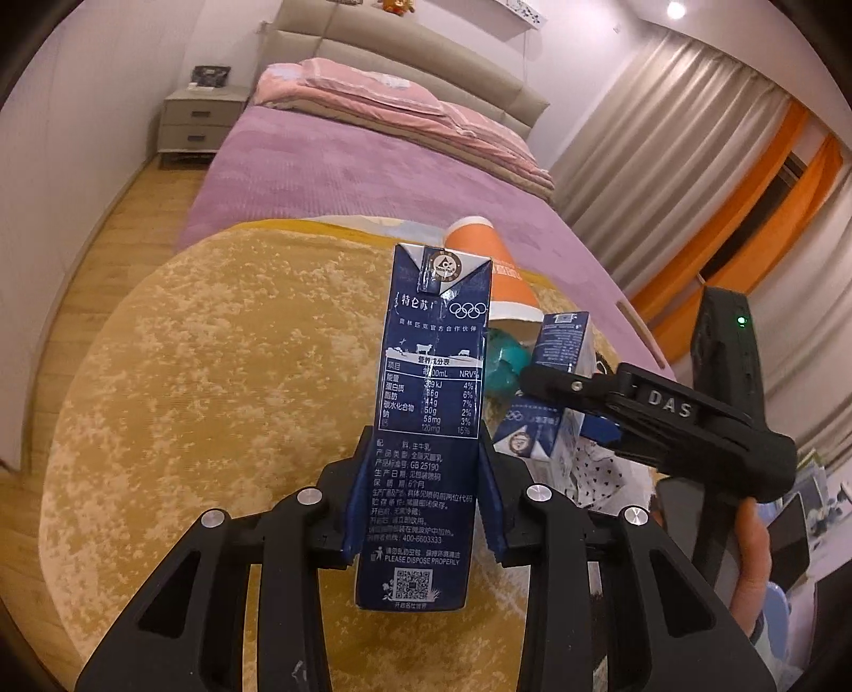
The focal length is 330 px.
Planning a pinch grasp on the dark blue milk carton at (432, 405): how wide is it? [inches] Around 1.3 in across.
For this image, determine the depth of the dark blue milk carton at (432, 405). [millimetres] 100 mm or so.
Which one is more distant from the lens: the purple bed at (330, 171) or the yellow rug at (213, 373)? I think the purple bed.
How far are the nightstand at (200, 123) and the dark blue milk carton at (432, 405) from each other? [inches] roughly 76.9 in
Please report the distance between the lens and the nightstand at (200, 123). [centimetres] I'd say 108.0 cm.
